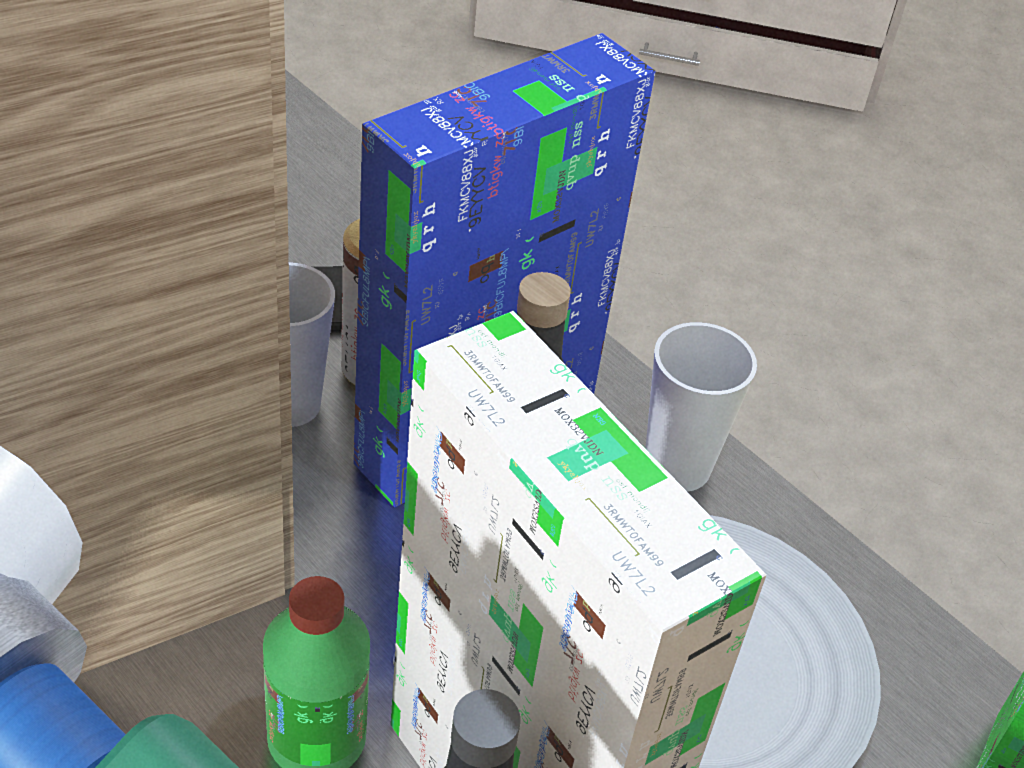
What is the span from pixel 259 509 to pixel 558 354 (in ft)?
0.674

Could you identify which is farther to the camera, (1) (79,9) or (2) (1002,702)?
(2) (1002,702)

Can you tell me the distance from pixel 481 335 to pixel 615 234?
1.086ft

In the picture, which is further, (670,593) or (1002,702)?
(1002,702)

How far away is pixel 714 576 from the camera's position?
1.972 feet

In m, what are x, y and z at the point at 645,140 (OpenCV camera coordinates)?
(0.241, -0.440, 2.653)

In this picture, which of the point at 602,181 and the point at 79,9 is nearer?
the point at 79,9

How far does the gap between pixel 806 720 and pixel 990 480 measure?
1311mm

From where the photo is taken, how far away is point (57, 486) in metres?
0.792

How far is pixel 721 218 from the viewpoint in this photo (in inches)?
98.91

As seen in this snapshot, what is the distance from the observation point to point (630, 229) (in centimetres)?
246.8

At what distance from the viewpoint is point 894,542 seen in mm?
2033

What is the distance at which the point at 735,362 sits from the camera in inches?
40.52

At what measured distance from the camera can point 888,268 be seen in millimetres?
2459

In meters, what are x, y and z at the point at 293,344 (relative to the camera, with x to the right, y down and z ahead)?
(-0.150, -0.027, 1.005)

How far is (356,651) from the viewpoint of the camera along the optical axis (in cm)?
81.8

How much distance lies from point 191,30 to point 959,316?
76.64 inches
